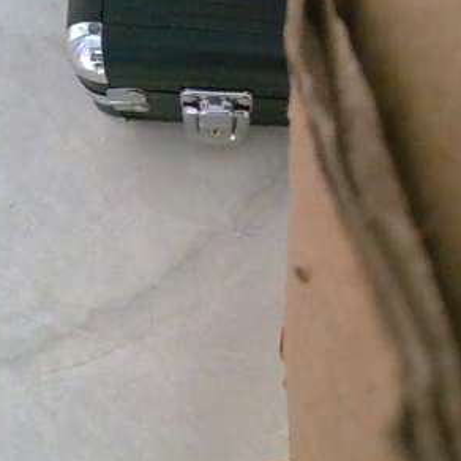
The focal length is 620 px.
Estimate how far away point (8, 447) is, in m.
0.249
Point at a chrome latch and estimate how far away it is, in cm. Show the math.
Pixel: (215, 117)
Endpoints: (183, 117), (250, 117)
Size in pixels = 250 - 183 = 67 px
Physical size ≈ 2.5 cm
Distance from the camera = focal length · physical size / size in pixels = 620 · 2.5 / 67 = 23.1 cm
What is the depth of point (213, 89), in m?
0.224
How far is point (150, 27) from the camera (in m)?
0.211
